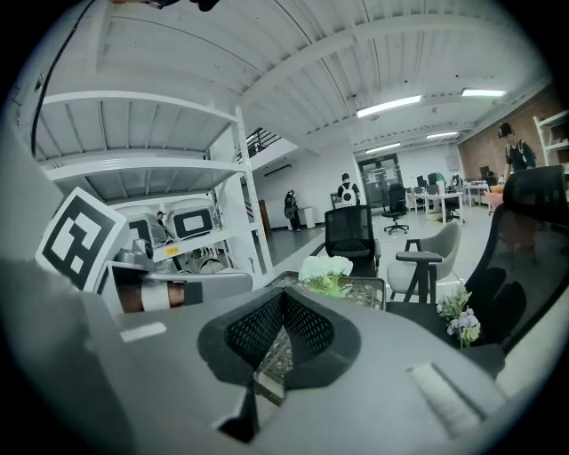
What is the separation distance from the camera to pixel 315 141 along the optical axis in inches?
140.80

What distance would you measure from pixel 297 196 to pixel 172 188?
167.77 inches

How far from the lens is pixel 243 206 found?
4.661 feet

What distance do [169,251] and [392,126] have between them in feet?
17.105

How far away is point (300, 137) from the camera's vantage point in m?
2.994

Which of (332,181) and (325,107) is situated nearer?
(325,107)

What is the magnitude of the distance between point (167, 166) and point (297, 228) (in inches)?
173.84

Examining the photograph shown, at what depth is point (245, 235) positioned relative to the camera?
140.9 cm

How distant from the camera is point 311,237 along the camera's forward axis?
322.5cm

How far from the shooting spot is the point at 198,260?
3337 millimetres

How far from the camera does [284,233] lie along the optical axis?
4678mm

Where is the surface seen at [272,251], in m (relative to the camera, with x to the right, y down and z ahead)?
(-0.286, 0.621, 2.933)

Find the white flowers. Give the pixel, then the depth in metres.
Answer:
[326, 269], 0.318 metres

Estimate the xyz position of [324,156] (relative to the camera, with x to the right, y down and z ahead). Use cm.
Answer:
(133.3, -223.7, 418.4)

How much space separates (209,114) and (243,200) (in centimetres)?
88.1

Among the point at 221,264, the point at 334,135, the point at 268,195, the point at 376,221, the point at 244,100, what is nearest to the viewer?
the point at 221,264

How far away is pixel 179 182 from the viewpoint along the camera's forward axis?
0.811 meters

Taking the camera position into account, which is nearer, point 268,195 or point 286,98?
point 286,98
